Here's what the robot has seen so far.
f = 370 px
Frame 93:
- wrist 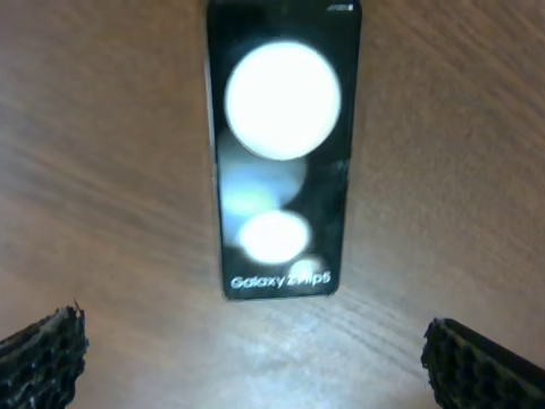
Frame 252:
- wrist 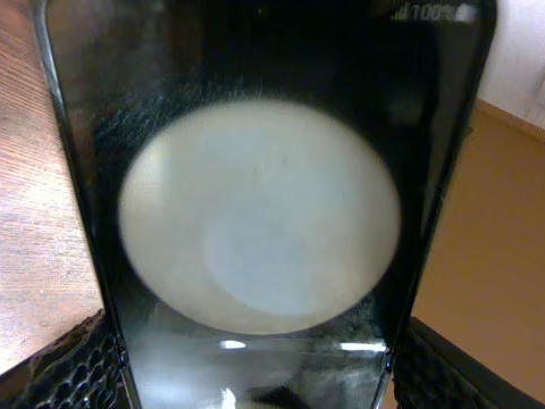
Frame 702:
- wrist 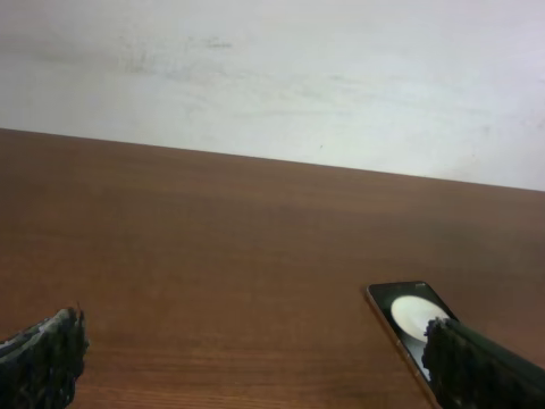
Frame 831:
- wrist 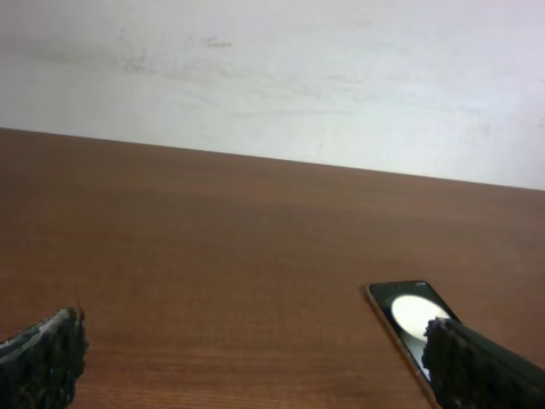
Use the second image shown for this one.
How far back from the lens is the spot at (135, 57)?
6.2 cm.
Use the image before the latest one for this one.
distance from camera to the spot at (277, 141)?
61.8 cm.
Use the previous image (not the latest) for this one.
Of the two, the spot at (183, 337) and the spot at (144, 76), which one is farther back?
The spot at (144, 76).
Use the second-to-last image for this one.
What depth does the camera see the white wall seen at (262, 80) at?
56.6 cm.
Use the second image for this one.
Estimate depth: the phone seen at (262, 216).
7.6 cm.
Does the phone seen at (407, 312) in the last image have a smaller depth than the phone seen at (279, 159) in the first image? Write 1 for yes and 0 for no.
0
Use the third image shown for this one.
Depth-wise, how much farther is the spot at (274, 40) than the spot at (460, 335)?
45.3 cm.
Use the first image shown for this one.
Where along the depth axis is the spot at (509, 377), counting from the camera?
6.9 cm.
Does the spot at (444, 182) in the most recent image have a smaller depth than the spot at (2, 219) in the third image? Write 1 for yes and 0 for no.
0
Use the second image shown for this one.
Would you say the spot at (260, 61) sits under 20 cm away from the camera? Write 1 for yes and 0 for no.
1
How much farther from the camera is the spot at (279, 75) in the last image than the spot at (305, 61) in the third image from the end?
50.1 cm.
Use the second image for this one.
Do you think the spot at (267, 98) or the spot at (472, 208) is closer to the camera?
The spot at (267, 98).
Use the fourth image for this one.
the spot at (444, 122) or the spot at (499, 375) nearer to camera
The spot at (499, 375).
